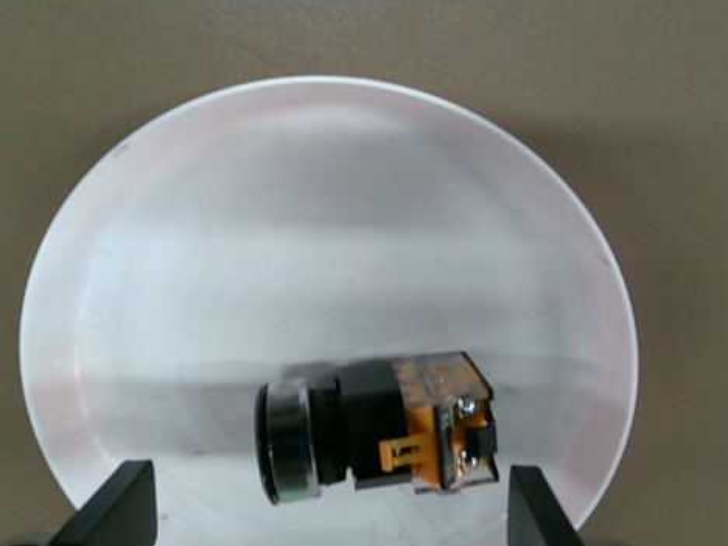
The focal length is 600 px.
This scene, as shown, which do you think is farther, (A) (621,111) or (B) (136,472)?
(A) (621,111)

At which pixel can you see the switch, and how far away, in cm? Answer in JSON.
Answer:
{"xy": [374, 442], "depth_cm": 16.7}

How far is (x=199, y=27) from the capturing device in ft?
0.56

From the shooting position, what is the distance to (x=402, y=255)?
0.19m

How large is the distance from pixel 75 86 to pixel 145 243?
0.05 meters

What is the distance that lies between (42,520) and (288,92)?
0.18 metres

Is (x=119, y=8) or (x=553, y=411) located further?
(x=553, y=411)

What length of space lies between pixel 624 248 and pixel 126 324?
159 millimetres

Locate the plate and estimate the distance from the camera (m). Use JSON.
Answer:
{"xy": [325, 227], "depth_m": 0.184}

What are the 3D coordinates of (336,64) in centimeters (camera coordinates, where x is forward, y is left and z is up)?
(17.4, 0.8, 6.1)

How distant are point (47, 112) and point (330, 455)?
0.13 metres

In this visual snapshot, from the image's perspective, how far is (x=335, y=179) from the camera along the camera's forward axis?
0.18 m

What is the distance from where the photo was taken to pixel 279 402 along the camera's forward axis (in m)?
0.17

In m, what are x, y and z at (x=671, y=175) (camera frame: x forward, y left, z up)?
(0.179, -0.093, 0.030)

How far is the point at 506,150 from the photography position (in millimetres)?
164

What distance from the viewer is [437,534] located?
21.3cm

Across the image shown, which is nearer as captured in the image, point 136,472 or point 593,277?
point 136,472

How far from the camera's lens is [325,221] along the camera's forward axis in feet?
0.60

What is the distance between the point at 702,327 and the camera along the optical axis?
0.631 ft
